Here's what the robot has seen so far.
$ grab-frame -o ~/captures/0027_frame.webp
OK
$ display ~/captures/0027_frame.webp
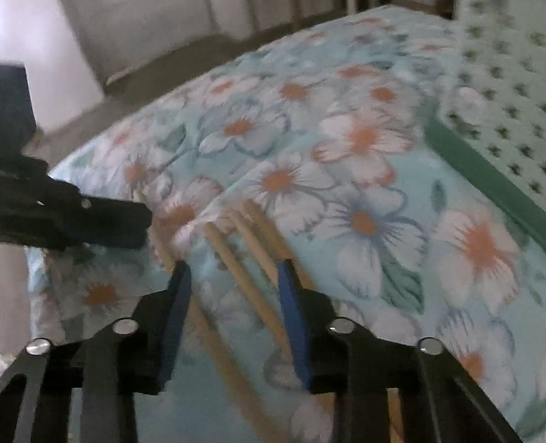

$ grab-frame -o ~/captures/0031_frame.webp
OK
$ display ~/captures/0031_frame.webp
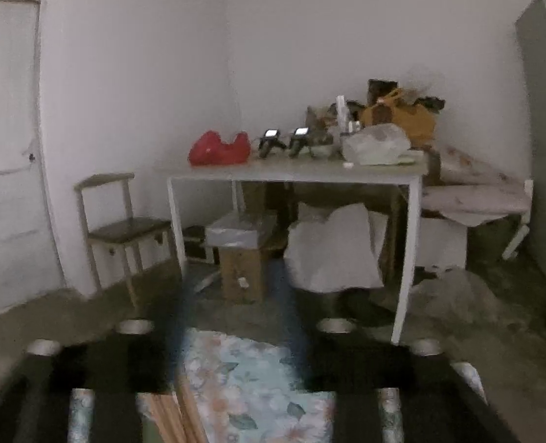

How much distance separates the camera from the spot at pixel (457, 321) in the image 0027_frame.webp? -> 12.7 cm
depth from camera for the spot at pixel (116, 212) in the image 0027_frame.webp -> 14.8 cm
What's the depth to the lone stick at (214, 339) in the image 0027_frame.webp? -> 13.9 cm
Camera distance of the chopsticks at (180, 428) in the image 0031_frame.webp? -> 15.0 cm
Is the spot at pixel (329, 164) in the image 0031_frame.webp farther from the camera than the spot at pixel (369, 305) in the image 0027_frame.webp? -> yes
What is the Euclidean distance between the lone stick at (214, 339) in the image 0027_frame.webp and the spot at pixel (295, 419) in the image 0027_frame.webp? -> 5.6 cm
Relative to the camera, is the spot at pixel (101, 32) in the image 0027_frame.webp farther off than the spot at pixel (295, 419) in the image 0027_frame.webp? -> yes
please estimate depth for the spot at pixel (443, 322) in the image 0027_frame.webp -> 12.8 cm
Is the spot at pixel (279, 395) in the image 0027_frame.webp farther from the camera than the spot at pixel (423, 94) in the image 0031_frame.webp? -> no
